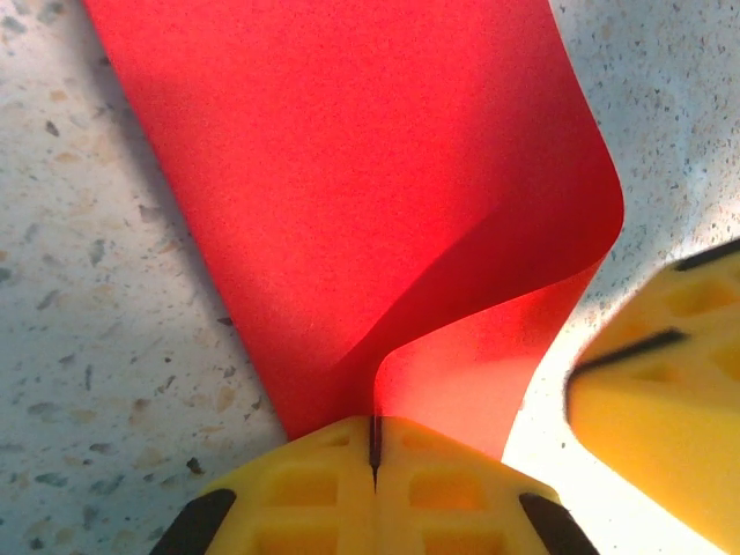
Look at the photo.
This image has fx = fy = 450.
Compute the norm of the vector from point (108, 303) to point (296, 354). I need it in mm. Roughly is fine.
32
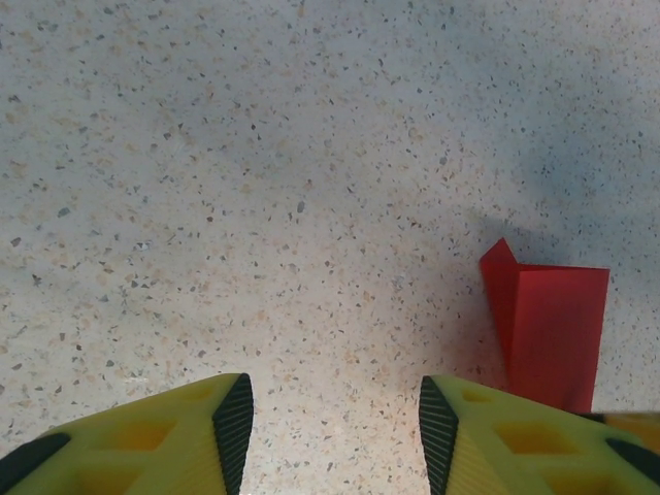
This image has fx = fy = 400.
Compute the norm of the vector from point (31, 360) to point (621, 56). I need it in mm. Roughly is fine.
378
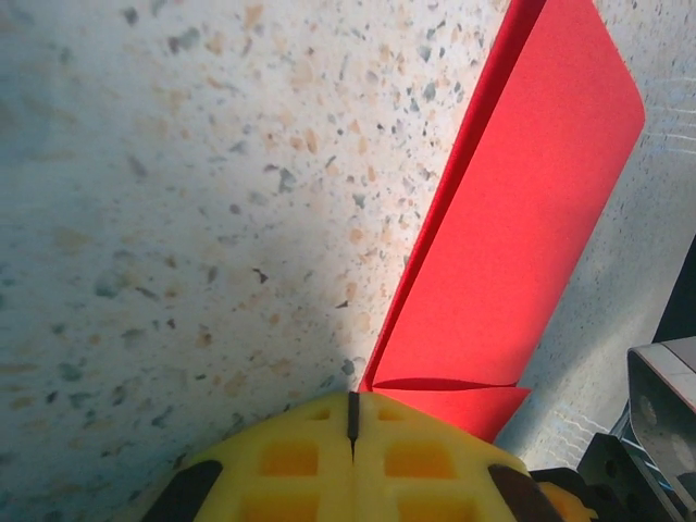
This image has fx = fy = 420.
Compute the norm of the vector from point (618, 211) to point (367, 363). I need it in mm. Roughly is fine.
180
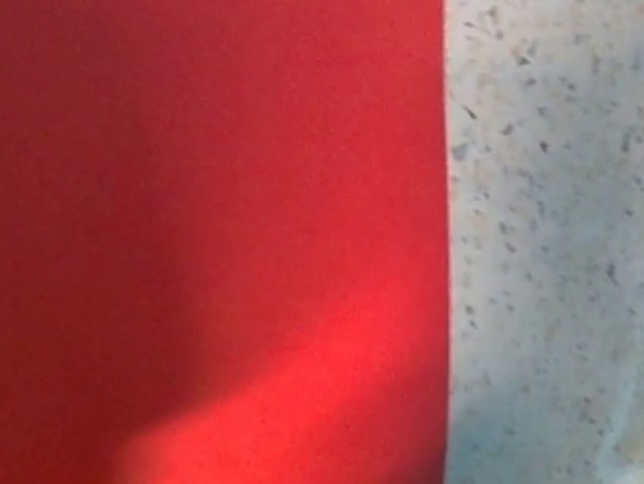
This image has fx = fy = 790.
Compute the norm of the vector from point (257, 97) to point (190, 97). I need it in mm. Roughly is fine.
11
